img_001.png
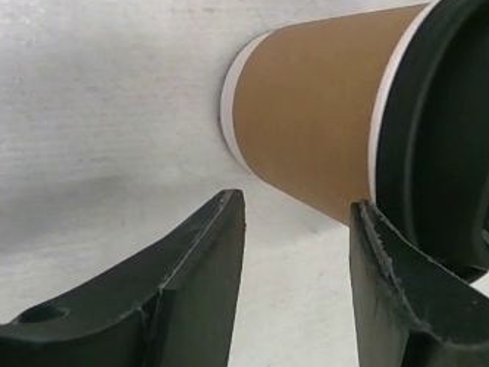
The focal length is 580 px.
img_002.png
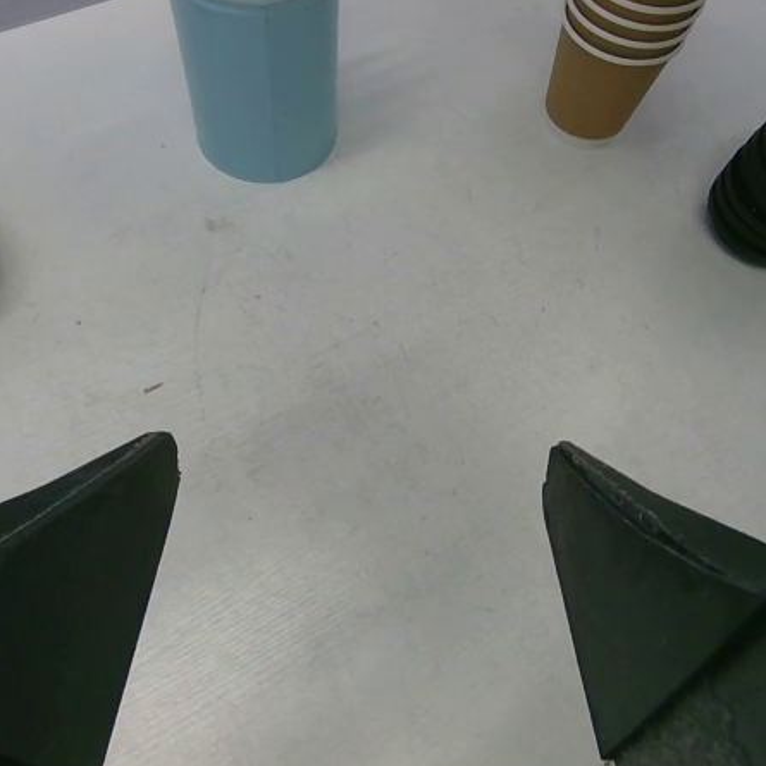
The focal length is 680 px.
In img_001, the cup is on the right.
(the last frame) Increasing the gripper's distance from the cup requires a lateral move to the right.
